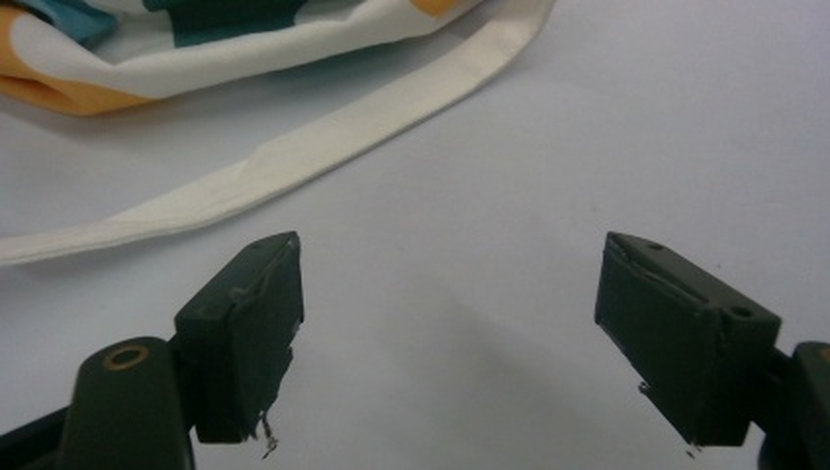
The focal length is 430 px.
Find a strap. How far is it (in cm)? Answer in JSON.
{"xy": [322, 147], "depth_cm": 16.0}
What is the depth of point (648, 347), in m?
0.08
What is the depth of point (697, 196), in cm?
16.7
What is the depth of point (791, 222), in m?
0.17
